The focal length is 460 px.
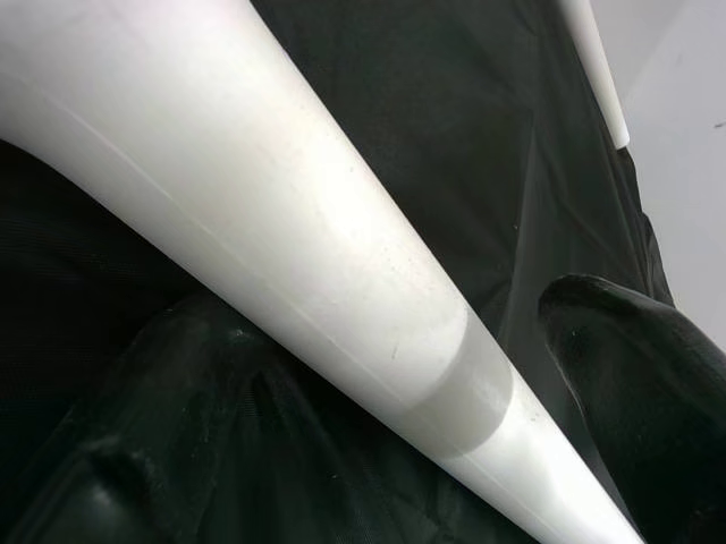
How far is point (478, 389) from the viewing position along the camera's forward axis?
0.102 metres

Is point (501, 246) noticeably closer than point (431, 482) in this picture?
No

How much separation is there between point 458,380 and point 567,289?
0.094 ft

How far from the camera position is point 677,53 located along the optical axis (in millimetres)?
507

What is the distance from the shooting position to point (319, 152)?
2.86 inches

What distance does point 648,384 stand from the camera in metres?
0.065

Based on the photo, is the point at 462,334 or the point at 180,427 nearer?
the point at 180,427

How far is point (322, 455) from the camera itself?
0.103 meters

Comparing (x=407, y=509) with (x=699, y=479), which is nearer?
(x=699, y=479)

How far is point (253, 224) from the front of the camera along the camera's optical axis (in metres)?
0.069

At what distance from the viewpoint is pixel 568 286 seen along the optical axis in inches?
3.55

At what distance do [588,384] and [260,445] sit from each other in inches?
2.50

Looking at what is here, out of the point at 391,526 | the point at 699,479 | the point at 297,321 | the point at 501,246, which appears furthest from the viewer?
the point at 501,246

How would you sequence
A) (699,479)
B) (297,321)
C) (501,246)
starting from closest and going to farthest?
(699,479) < (297,321) < (501,246)

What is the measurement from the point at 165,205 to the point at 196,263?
12mm

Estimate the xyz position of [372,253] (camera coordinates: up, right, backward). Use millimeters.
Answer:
(3, 1, -80)

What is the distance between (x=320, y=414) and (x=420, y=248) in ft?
0.141

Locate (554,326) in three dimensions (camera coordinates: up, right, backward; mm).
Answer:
(-11, 37, -91)

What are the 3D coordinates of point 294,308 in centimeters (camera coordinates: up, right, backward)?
(-0.6, -1.2, -7.8)

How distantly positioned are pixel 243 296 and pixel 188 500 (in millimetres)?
31

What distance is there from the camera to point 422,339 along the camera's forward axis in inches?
3.54

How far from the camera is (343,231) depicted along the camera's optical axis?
7.6 centimetres

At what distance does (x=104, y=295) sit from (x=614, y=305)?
88mm
